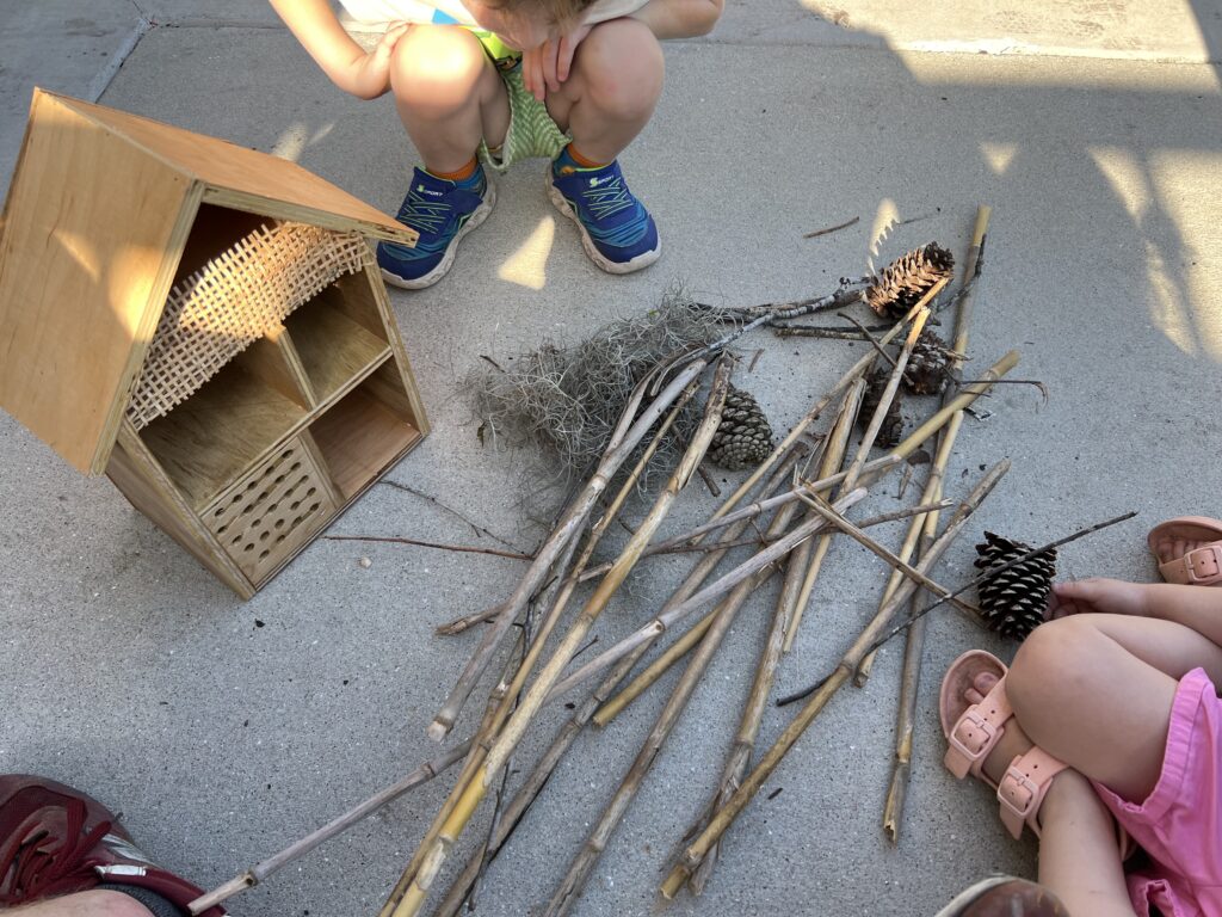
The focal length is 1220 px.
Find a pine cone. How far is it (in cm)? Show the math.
Position in the image: (1014, 586)
Endpoints: (1007, 539), (1020, 639)
Size in pixels = √((1020 − 1007)² + (639 − 539)²) = 101 px
Actual size ≈ 9.2 cm
Depth = focal length × actual size ÷ size in pixels = 1220 × 9.2 ÷ 101 = 111.1 cm
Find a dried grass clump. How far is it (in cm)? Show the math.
Position in the image: (593, 388)
Endpoints: (486, 439), (722, 324)
Size in pixels = √((722 − 486)² + (439 − 324)²) = 263 px
Actual size ≈ 26.9 cm
Depth = focal length × actual size ÷ size in pixels = 1220 × 26.9 ÷ 263 = 124.8 cm
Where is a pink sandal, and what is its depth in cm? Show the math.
Position in the image: (985, 737)
Endpoints: (954, 662), (1038, 835)
Size in pixels = √((1038 − 954)² + (835 − 662)²) = 192 px
Actual size ≈ 16.6 cm
Depth = focal length × actual size ÷ size in pixels = 1220 × 16.6 ÷ 192 = 105.5 cm
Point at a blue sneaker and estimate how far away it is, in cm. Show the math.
Position in the image: (436, 226)
Endpoints: (392, 284), (481, 165)
Size in pixels = √((481 − 392)² + (284 − 165)²) = 149 px
Actual size ≈ 17.1 cm
Depth = focal length × actual size ÷ size in pixels = 1220 × 17.1 ÷ 149 = 140.0 cm
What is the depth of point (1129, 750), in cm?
97.1
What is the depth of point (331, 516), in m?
1.230
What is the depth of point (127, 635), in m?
1.161
